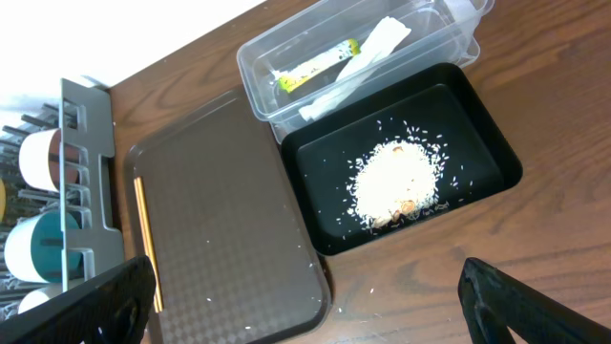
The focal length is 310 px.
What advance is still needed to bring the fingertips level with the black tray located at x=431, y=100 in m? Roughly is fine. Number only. 0.38
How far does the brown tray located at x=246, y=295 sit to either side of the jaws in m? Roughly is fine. left by 0.08
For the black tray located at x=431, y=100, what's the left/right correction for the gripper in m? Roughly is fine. right by 0.18
